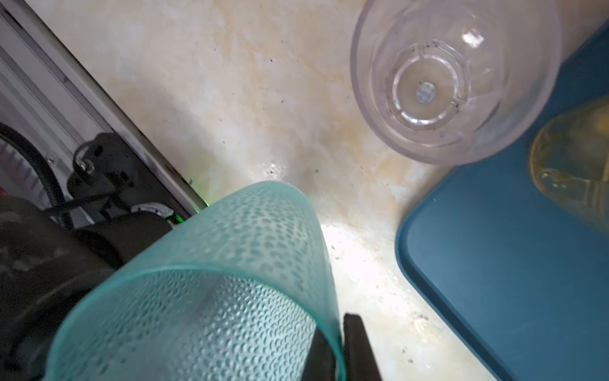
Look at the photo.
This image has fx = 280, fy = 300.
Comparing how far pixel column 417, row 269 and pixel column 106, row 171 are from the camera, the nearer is pixel column 417, row 269.
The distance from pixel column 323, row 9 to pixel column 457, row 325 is 0.240 meters.
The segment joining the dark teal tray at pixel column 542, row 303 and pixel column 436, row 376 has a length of 0.096 meters.
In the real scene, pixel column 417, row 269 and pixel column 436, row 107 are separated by 0.113 meters, point to point.
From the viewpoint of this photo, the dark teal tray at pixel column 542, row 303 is 0.187 meters away.
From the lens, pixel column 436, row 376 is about 0.220 meters away.
